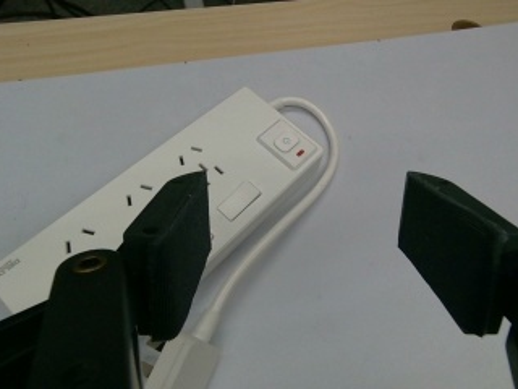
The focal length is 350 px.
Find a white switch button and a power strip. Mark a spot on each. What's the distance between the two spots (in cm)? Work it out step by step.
White switch button: at (246, 192), depth ≈ 23.8 cm
Power strip: at (259, 158), depth ≈ 25.1 cm
Offset in the image plane ≈ 2.6 cm
Depth offset = 25.1 - 23.8 = 1.3 cm
Straight-line distance = sqrt(offset in the image plane^2 + depth offset^2) = sqrt(2.6^2 + 1.3^2) = 2.9 cm
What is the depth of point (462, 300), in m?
0.083
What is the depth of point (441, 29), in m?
0.403
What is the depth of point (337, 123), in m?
0.304
